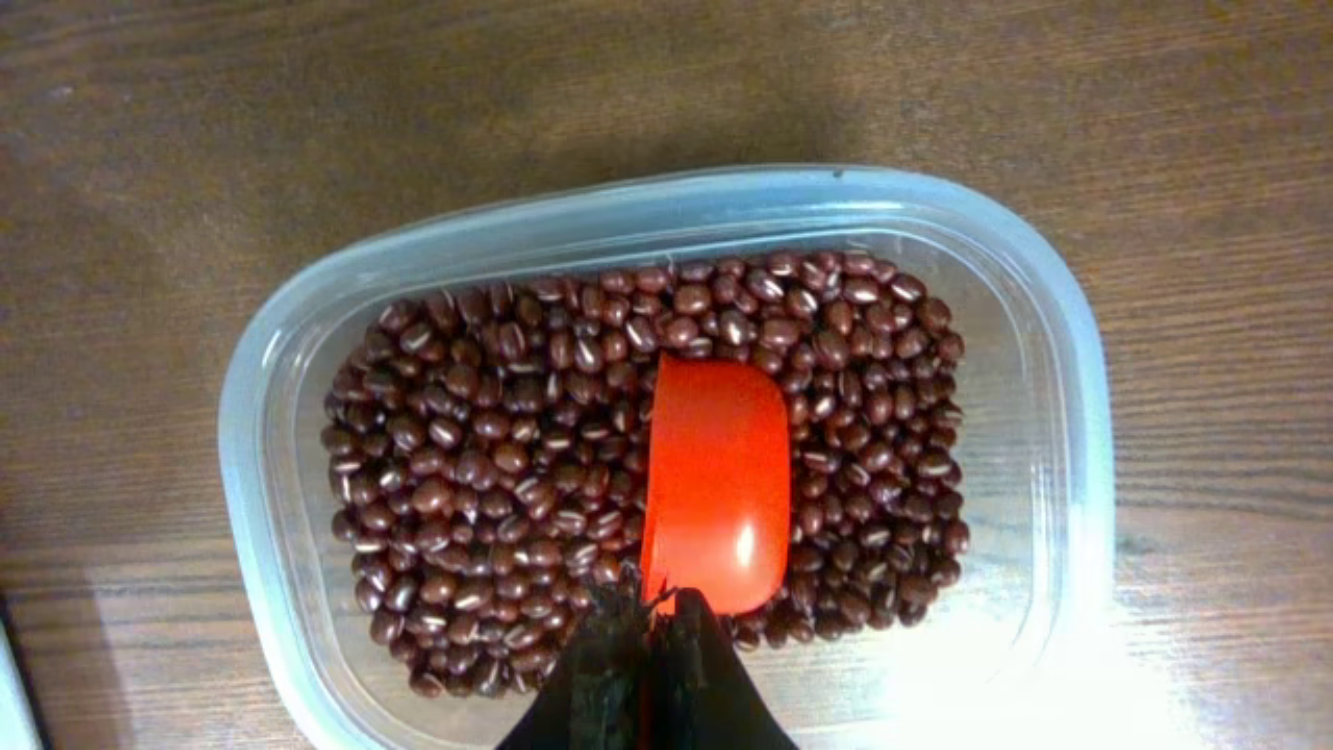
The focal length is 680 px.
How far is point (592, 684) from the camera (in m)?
0.065
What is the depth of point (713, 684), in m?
0.065
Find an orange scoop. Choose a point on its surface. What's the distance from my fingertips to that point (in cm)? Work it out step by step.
Where the fingertips would meet: at (659, 621), depth ≈ 9.5 cm
Orange scoop: at (719, 461), depth ≈ 12.8 cm
Ahead = object depth − fingertip depth = 12.8 − 9.5 = 3.3 cm
Right of the fingertips ≈ 1.1 cm
Down from the fingertips ≈ -1.8 cm
Total distance = √(ahead² + right² + down²) = √(3.3² + 1.1² + (-1.8)²) = 3.9 cm
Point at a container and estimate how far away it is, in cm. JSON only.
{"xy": [882, 688], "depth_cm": 20.3}
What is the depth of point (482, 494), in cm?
14.1
